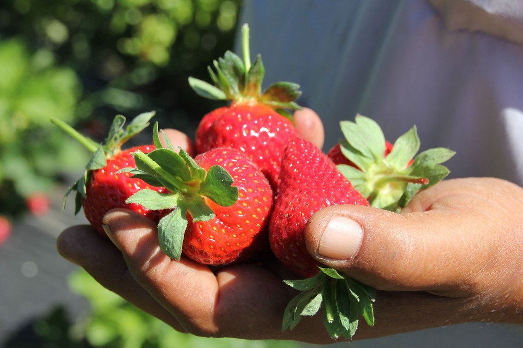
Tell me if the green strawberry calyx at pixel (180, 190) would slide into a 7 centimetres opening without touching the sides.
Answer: Yes
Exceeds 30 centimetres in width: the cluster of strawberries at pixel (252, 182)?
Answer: No
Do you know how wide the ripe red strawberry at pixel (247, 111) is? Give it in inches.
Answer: 1.8 inches
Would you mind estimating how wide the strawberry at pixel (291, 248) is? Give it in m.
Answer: 0.036 metres
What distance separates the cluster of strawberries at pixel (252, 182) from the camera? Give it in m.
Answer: 0.277 metres
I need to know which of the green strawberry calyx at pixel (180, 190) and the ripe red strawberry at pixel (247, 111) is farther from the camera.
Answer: The ripe red strawberry
